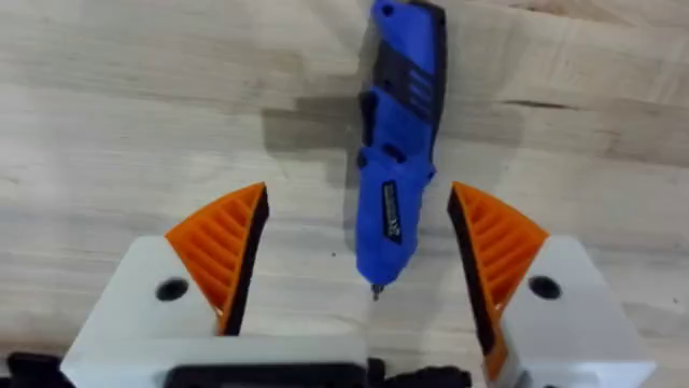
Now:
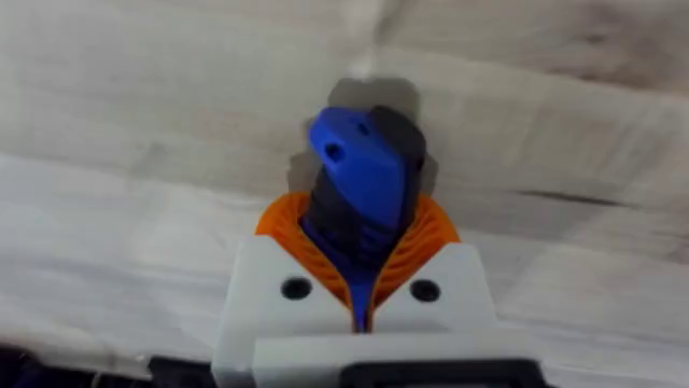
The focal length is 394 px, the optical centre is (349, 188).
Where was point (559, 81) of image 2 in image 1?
[514, 12]
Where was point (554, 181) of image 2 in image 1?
[522, 90]
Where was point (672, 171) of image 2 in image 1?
[592, 76]
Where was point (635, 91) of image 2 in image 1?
[558, 17]
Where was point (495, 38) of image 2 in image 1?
out of view
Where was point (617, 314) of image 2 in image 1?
[585, 219]
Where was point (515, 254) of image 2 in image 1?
[503, 162]
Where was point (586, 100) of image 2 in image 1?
[531, 25]
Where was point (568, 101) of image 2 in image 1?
[522, 26]
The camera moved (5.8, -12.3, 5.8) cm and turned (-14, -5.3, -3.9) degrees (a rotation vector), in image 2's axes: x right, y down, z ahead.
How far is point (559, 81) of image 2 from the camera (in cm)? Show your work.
Match in image 1: (514, 12)
Lens distortion: small
With the camera's turn undone = (514, 12) rotated by (14, 5.3, 3.9) degrees = (608, -118)
Parallax in y = -118 - 81 = -199 px
Pixels from centre = -118 - 188 = -306 px
Depth = (focal length * move down - pixels from centre * move ahead) / parallax = (394 * (-12.3) - (-306) * 5.8) / (-199) = (-4846.2 - (-1774.8)) / (-199) = -3071.4 / (-199) = 15.4 cm
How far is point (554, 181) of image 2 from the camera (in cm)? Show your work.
Match in image 1: (522, 90)
Lens distortion: small
With the camera's turn undone = (522, 90) rotated by (14, 5.3, 3.9) degrees = (598, -14)
Parallax in y = -14 - 181 = -195 px
Pixels from centre = -14 - 188 = -202 px
Depth = (focal length * move down - pixels from centre * move ahead) / parallax = (394 * (-12.3) - (-202) * 5.8) / (-195) = (-4846.2 - (-1171.6)) / (-195) = -3674.6 / (-195) = 18.8 cm
